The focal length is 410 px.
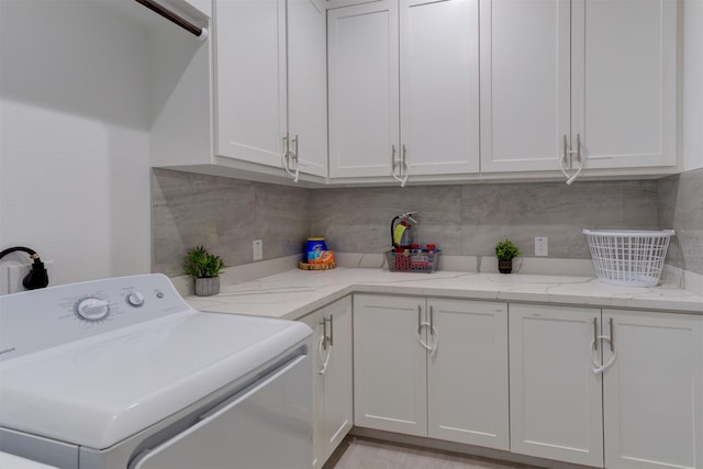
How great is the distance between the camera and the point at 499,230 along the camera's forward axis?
7.82 feet

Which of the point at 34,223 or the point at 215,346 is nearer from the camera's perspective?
the point at 215,346

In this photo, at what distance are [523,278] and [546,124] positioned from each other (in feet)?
2.54

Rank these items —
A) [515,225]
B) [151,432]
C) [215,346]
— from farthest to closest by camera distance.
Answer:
[515,225] > [215,346] > [151,432]

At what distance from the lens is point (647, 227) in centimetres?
213

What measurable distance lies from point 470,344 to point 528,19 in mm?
1580

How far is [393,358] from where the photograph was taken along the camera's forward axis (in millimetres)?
2016

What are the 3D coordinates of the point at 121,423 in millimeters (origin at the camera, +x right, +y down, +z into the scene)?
(-340, 279, 610)

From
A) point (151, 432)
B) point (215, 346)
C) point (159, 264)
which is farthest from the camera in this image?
point (159, 264)

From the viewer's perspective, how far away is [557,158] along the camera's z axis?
1.98 m

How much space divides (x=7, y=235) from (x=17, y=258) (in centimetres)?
7

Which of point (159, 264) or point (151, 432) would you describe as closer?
point (151, 432)

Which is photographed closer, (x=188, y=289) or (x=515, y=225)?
(x=188, y=289)

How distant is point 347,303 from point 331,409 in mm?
476

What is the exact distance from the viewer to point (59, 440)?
621mm

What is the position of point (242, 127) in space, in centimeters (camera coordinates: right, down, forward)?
(-41, -40, 157)

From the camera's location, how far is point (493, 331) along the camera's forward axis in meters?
1.85

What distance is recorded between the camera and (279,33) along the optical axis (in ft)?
5.99

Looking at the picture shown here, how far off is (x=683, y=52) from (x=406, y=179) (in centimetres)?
132

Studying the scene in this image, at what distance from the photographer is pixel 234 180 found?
2.01m

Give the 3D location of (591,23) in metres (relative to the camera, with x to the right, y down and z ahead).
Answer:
(1.11, -0.97, 1.91)

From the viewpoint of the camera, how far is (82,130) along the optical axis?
1.29 metres

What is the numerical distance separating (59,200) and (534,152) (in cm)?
195
